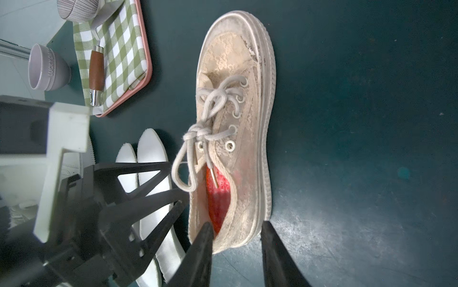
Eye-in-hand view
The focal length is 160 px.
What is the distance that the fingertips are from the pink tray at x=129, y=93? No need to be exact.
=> About 34 centimetres.
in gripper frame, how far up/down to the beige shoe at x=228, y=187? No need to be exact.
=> 3 centimetres down.
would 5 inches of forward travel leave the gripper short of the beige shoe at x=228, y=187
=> nope
